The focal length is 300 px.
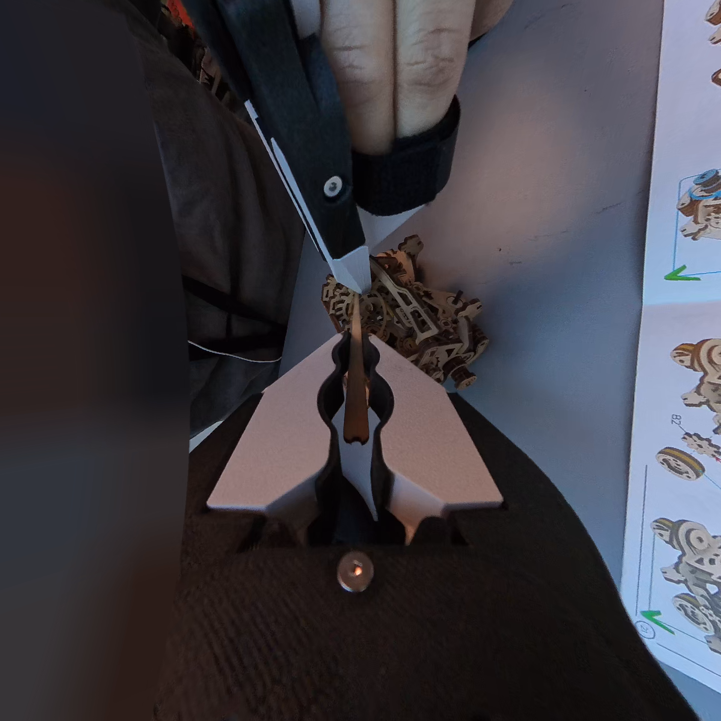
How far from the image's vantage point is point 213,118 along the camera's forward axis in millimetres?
242

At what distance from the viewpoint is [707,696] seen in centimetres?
11.9

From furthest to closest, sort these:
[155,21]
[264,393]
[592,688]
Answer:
[155,21] > [264,393] > [592,688]

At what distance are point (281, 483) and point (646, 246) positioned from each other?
18.1cm

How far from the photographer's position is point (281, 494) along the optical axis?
0.217 feet

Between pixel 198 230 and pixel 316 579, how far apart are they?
0.280 metres

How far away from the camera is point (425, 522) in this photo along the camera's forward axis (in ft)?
0.197

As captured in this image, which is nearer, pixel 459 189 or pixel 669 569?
pixel 669 569

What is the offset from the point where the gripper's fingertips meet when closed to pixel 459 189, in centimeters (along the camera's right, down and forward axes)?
(7.0, -10.5, 5.6)

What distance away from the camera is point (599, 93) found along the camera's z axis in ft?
0.509

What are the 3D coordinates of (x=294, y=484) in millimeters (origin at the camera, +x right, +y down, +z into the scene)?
(-15, 28, 68)

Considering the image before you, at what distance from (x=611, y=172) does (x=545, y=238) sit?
0.124 ft

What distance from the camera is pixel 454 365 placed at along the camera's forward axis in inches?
6.45

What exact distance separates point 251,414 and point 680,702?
0.307 ft

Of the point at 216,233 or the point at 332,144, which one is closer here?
the point at 332,144

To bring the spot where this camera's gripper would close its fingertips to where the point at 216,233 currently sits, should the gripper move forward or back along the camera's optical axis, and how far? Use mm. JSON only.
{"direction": "forward", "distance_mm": 108}

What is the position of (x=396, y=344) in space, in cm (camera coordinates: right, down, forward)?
(1.9, -0.8, 16.3)

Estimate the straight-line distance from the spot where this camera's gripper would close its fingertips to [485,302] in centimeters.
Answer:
9.2

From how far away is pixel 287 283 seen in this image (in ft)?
1.119

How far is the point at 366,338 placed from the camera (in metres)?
0.127

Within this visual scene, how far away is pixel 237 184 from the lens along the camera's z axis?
271 mm

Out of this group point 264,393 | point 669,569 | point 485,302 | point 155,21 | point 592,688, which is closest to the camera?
point 592,688

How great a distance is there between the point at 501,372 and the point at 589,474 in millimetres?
65

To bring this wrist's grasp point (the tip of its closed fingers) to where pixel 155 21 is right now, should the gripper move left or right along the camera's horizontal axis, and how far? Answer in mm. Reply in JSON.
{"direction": "left", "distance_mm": 158}

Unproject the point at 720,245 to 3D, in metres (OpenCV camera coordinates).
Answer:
(0.145, -0.046, 0.122)

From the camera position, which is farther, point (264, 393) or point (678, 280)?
point (678, 280)

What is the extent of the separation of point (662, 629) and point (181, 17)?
332.5 cm
